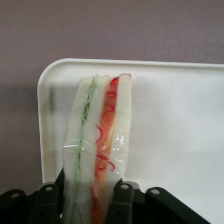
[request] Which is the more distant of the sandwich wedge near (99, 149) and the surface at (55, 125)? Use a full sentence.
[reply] Of the sandwich wedge near (99, 149) and the surface at (55, 125), the camera is farther from the surface at (55, 125).
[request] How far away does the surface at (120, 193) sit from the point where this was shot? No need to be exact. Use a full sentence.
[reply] From where the picture was taken, the surface at (120, 193) is about 4 inches away.
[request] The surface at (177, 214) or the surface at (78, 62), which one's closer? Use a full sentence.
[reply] Of the surface at (78, 62) and the surface at (177, 214), the shallower in depth is the surface at (177, 214).
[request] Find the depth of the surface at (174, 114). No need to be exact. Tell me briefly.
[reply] The depth of the surface at (174, 114) is 8 inches.
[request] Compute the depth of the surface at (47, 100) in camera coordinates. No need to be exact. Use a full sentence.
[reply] From the viewpoint of this photo, the surface at (47, 100) is 8 inches away.
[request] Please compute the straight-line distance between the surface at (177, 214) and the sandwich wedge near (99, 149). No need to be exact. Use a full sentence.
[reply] A string stretched from the surface at (177, 214) to the sandwich wedge near (99, 149) would measure 2 inches.
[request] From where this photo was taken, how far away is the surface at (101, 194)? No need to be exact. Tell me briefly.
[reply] The surface at (101, 194) is at a depth of 4 inches.
